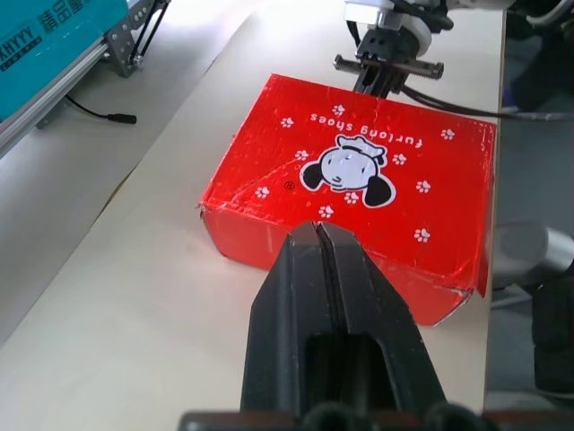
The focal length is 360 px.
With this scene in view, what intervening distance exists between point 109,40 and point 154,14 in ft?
0.345

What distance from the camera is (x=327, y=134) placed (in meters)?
0.271

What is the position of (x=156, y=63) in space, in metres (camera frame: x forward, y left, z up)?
(0.445, 0.164, 0.193)

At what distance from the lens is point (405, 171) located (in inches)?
9.87

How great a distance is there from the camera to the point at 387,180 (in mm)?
248

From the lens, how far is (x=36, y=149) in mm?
376

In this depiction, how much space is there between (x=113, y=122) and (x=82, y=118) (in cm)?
3.8

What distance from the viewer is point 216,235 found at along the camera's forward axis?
27.4 cm

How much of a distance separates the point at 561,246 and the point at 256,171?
380 mm

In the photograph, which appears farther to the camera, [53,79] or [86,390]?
[53,79]

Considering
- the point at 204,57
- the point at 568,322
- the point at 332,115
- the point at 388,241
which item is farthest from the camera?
the point at 204,57

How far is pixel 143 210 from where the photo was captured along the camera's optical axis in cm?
33.6

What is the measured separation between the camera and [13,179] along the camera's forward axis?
357mm

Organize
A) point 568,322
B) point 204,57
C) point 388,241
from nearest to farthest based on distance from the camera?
point 388,241, point 568,322, point 204,57

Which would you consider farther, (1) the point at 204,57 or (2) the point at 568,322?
(1) the point at 204,57

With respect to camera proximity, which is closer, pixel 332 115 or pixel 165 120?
pixel 332 115

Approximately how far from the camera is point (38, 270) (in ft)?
1.008

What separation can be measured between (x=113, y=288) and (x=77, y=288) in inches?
1.22

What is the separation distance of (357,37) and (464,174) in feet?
0.698

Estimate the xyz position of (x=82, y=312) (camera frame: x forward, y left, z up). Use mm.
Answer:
(287, 167, -79)

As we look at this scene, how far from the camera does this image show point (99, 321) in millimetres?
283

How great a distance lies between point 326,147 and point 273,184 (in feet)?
0.166

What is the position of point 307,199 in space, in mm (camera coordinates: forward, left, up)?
(241, -14, 11)
